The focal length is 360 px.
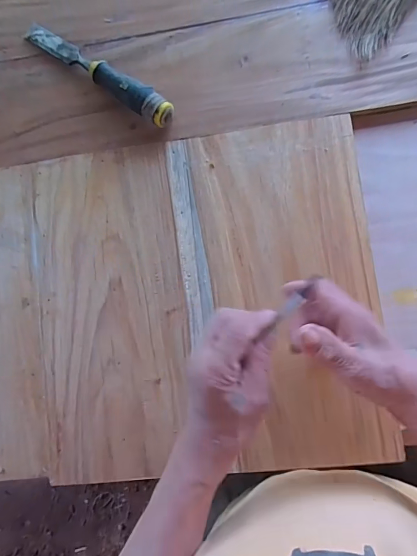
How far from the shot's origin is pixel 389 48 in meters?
0.456

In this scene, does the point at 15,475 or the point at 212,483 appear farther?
the point at 15,475

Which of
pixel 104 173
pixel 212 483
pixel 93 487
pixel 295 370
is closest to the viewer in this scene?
pixel 212 483

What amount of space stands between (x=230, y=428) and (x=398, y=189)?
35.5 cm

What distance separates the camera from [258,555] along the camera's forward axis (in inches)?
10.57

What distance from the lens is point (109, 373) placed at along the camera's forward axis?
45.7 cm

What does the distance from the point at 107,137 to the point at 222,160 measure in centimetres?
15.9

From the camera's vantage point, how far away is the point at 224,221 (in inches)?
18.11

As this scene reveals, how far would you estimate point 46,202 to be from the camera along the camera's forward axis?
1.604ft

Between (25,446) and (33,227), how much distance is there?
281 millimetres

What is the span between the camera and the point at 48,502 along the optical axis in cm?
125.7

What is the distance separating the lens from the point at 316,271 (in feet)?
1.441

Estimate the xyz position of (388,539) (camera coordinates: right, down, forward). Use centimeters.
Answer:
(12.4, 18.0, 25.1)

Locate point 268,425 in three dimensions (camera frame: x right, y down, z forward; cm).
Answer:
(7.2, 17.6, 43.3)

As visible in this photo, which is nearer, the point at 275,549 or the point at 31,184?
the point at 275,549

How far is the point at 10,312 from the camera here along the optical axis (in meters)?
0.478

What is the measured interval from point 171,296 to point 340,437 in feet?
0.840

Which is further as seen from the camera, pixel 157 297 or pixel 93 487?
pixel 93 487

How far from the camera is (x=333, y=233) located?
0.444 m

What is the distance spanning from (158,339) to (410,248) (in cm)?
32.9

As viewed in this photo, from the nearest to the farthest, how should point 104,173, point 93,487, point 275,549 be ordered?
point 275,549
point 104,173
point 93,487

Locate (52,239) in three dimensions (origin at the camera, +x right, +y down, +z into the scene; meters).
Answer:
(-0.207, -0.052, 0.483)

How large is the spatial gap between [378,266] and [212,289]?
207 millimetres
